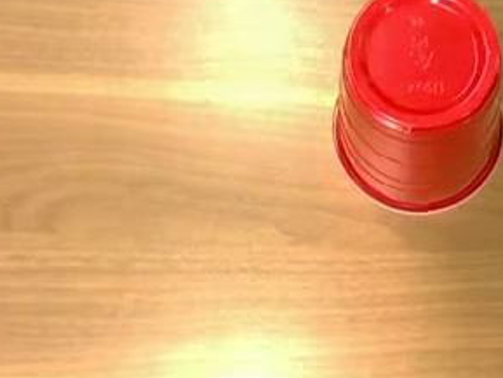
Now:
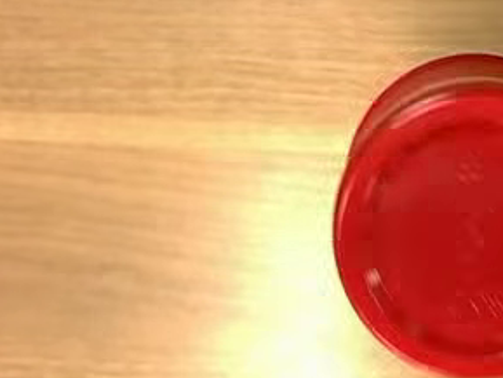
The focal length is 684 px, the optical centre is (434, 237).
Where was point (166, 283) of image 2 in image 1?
[201, 193]
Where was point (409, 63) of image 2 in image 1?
hidden
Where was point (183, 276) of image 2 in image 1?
[214, 188]
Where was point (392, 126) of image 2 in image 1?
out of view
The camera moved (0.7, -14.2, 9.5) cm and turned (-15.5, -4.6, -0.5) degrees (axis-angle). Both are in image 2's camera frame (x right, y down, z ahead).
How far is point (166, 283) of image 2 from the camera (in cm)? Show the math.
In image 1: (201, 193)
Lens distortion: small
With the camera's turn undone = (201, 193) rotated by (15.5, 4.6, 0.5) degrees = (251, 1)
Disparity in y = 1 - 283 = -282 px
Pixels from centre = 1 - 237 = -236 px
Depth = (focal length * move down - pixels from centre * move ahead) / disparity = (684 * (-14.2) - (-236) * 9.5) / (-282) = (-9712.8 - (-2242)) / (-282) = -7470.8 / (-282) = 26.5 cm
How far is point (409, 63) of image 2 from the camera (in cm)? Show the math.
In image 1: hidden, so can't triangulate
Depth by eye ~ 24.6 cm
